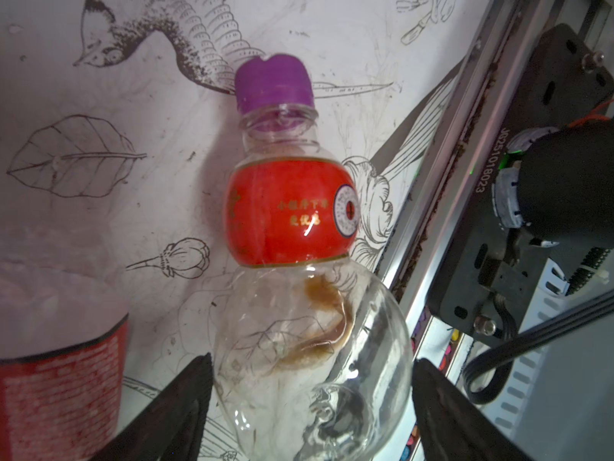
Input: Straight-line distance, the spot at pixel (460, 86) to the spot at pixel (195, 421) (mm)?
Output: Straight line: 209 mm.
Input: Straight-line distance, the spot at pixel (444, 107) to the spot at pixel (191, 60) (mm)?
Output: Straight line: 145 mm.
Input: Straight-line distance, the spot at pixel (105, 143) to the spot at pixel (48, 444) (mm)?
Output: Straight line: 102 mm.
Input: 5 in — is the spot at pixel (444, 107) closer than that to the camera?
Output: no
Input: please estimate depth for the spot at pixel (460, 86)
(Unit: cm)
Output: 16.0 cm from the camera.
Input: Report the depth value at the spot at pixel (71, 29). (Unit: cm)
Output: Roughly 10.8 cm from the viewpoint.
